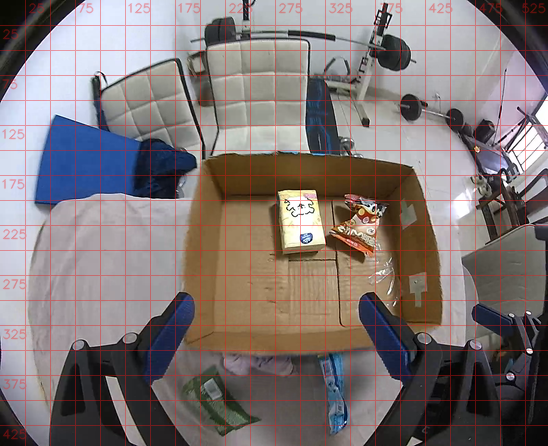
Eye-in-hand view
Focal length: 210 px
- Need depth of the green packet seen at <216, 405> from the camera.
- 9.2 inches
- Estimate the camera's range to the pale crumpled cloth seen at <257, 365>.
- 10.5 inches
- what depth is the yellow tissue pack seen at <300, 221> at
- 12.3 inches
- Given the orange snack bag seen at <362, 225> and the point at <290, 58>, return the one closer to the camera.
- the orange snack bag seen at <362, 225>
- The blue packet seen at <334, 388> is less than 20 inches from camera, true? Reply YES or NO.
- YES
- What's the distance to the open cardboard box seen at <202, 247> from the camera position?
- 10.8 inches
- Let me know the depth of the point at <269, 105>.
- 30.8 inches
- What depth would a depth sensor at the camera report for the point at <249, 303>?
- 12.3 inches
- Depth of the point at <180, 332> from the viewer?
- 3.4 inches
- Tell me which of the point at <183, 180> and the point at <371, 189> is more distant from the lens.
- the point at <183, 180>
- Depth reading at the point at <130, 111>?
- 23.3 inches
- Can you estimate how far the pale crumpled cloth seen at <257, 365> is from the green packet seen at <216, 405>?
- 4.1 inches
